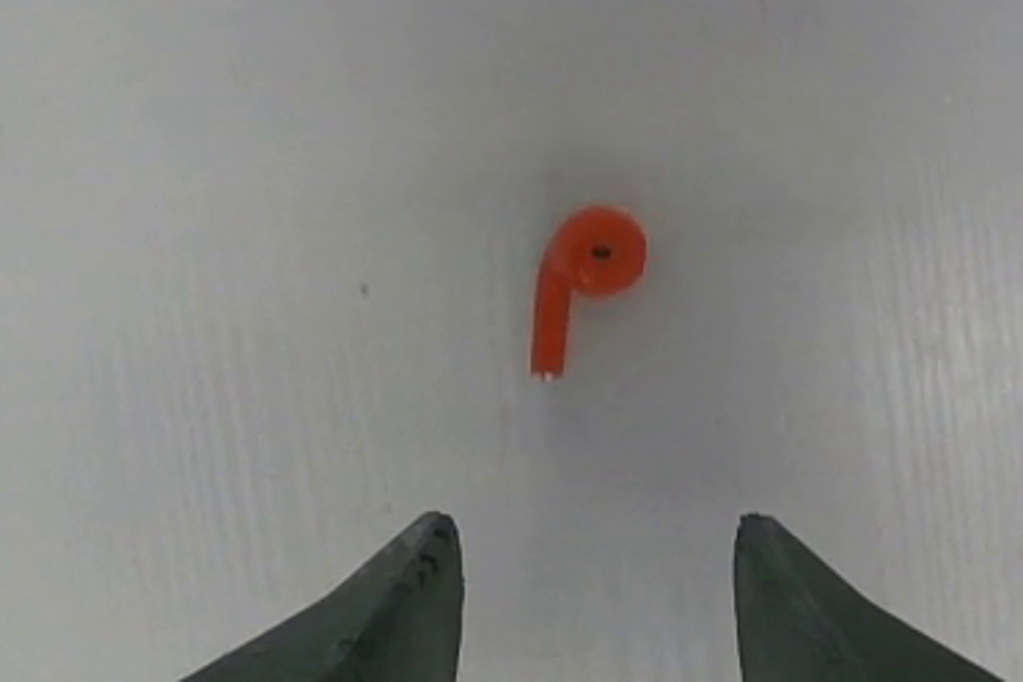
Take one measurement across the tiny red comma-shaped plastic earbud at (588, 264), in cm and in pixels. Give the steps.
Actual size: about 2.7 cm
Endpoints: (533, 333), (629, 215)
Apparent size = sqrt((629 - 533)^2 + (333 - 215)^2) = 152 px
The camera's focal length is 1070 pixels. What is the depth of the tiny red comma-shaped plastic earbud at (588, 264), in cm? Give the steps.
Distance = focal length * actual size / apparent size = 1070 * 2.7 / 152 = 19.0 cm
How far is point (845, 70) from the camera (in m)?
0.183
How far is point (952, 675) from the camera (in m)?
0.091
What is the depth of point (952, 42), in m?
0.180
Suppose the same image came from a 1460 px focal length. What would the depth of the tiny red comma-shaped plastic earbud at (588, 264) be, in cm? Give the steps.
Distance = focal length * actual size / apparent size = 1460 * 2.7 / 152 = 25.9 cm
